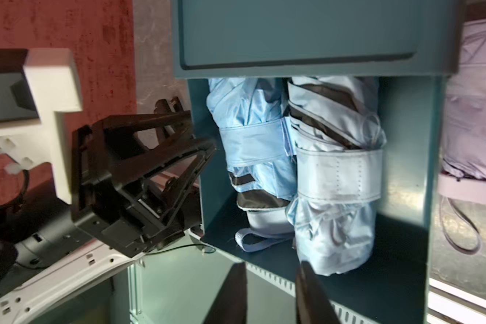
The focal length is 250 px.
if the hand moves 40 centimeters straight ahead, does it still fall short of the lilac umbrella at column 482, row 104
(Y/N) N
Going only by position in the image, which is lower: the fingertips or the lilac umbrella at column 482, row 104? In the image, the fingertips appear lower than the lilac umbrella at column 482, row 104.
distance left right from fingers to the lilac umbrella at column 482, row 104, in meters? Close to 0.207 meters right.
